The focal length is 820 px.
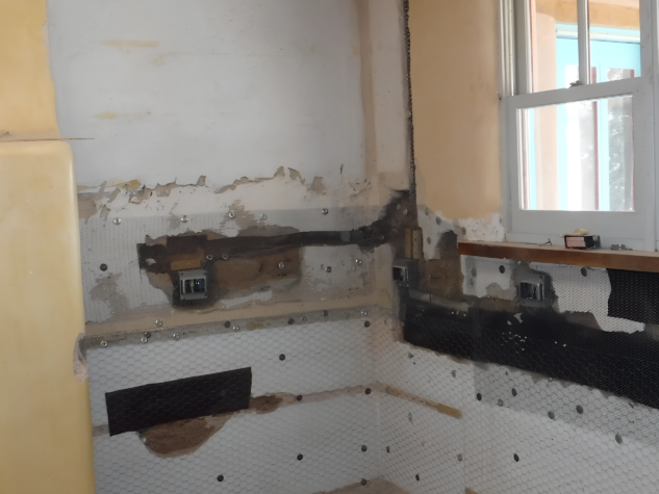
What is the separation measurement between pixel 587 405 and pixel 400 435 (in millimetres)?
1168

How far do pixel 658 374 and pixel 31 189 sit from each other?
195cm

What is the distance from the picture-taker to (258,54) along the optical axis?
3559 mm

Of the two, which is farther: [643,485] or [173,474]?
[173,474]

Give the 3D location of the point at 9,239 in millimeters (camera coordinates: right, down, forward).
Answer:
(-939, -21, 2407)

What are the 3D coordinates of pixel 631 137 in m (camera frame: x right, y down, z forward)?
(0.97, -0.35, 2.61)

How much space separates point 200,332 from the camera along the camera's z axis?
11.4 ft

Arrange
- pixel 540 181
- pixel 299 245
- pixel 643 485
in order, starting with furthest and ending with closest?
1. pixel 299 245
2. pixel 540 181
3. pixel 643 485

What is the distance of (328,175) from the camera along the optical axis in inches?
146

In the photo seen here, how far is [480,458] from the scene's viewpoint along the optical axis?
3.19m

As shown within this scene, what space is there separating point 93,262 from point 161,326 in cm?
39

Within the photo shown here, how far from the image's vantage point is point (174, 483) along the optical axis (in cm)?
342

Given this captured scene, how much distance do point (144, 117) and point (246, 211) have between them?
0.58 metres

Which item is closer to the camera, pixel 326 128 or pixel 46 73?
pixel 46 73

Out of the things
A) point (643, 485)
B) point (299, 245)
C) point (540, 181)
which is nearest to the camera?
point (643, 485)

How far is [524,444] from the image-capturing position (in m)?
2.97

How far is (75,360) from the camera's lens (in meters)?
2.51

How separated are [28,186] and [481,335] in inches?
67.9

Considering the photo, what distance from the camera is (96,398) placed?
10.8 ft

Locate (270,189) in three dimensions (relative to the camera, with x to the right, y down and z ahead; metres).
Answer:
(-0.26, -0.25, 3.59)

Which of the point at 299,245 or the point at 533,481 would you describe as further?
the point at 299,245

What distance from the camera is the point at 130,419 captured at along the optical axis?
3343 mm

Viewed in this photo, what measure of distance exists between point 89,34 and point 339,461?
2145 mm
